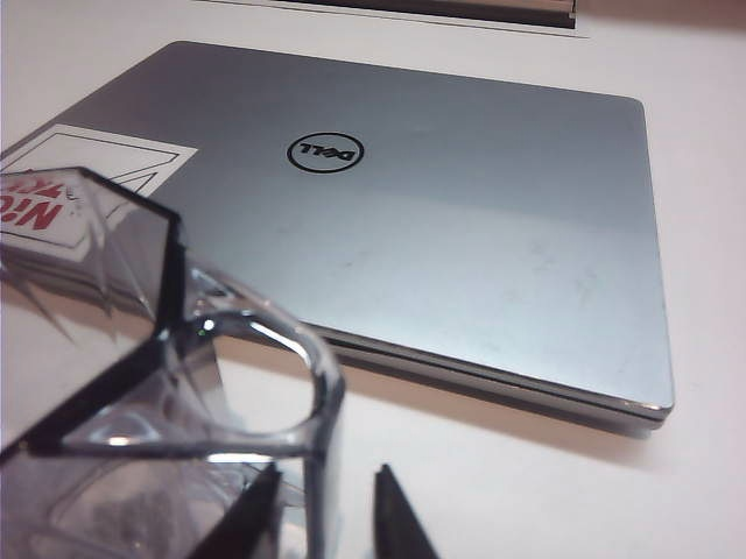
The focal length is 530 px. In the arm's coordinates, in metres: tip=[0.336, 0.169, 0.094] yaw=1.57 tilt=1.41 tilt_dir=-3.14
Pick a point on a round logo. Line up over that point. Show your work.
Round logo: pixel (325, 151)
Where the gripper would land: below the image
Gap right in the image ≈ -0.024 m
Gap up in the image ≈ 0.204 m
Image right, in the arm's axes = (cos(yaw), sin(yaw)) = (cos(1.57), sin(1.57)) = (0.001, 1.000)
Image up, in the arm's axes = (-sin(yaw), cos(yaw)) = (-1.000, 0.001)
Move = gap right × image right + gap up × image up = -0.024 × (0.001, 1.000) + 0.204 × (-1.000, 0.001) = (-0.204, -0.024) m
Target = tip + move = (0.336, 0.169) + (-0.204, -0.024) = (0.132, 0.145) m
Length of the move = √((-0.204)² + (-0.024)²) = 0.205 m
Lined up before the move (within 0.02 m)? 0.205 ≥ 0.02, so no
